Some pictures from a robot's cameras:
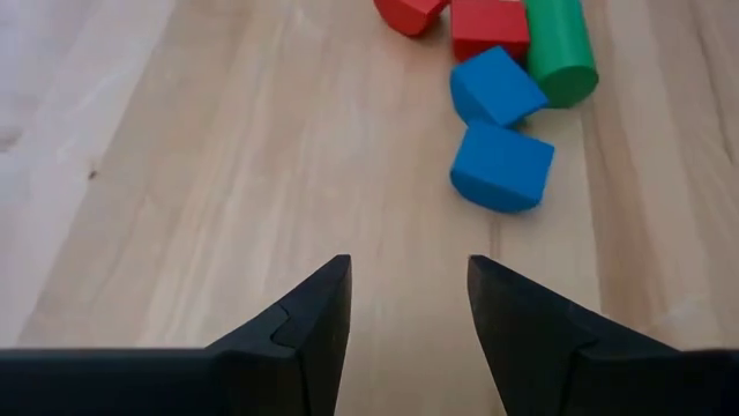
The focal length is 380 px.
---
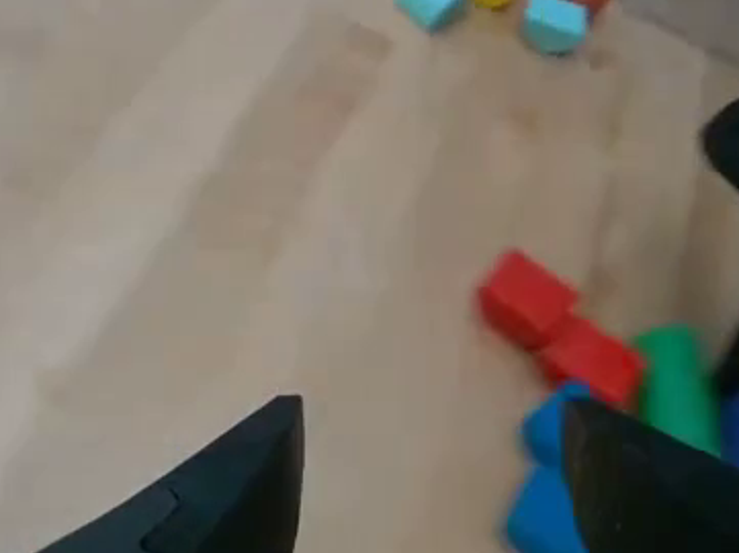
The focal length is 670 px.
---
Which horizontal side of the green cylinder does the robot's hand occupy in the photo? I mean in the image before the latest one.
Left.
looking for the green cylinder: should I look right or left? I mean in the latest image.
Right.
